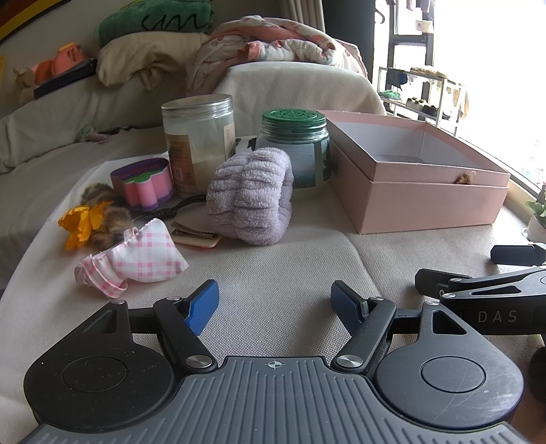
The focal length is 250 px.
Query: Report the depth value at the spot at (373, 216).
A. 0.320 meters B. 0.200 meters
Result: B
Query: Has the spot at (393, 99) got more than 4.7 meters of space between it and the camera?
A. No B. Yes
Result: A
Query: Tell me how far into the scene the spot at (441, 108) sits, measured from the camera.
A. 3.036 meters B. 11.963 meters C. 1.529 meters D. 6.027 meters
Result: C
Query: For this image, determine the depth of the spot at (402, 232).
A. 0.325 meters B. 0.213 meters
Result: B
Query: Any idea how far the spot at (393, 99) is from the spot at (402, 232)?
A. 3.948 meters B. 2.501 meters
Result: B
Query: At what distance from the camera does the spot at (400, 264) appear?
A. 0.181 meters B. 0.053 meters C. 0.098 meters
Result: A
